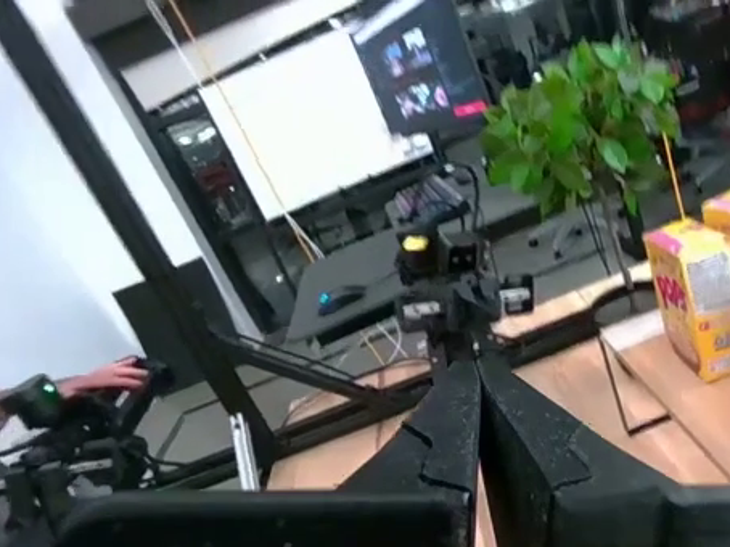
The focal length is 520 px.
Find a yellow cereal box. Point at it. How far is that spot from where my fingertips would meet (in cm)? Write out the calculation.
Where the fingertips would meet: at (482, 379), depth ~ 10.9 cm
Yellow cereal box: at (690, 256), depth ~ 40.5 cm
Ahead = object depth - fingertip depth = 40.5 - 10.9 = 29.6 cm
Right of the fingertips ~ 19.1 cm
Down from the fingertips ~ -4.5 cm
Straight-line distance = sqrt(ahead**2 + right**2 + down**2) = sqrt(29.6**2 + 19.1**2 + (-4.5)**2) = 35.5 cm
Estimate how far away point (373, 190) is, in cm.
344.2
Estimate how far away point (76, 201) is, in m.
3.115
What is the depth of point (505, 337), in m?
0.915
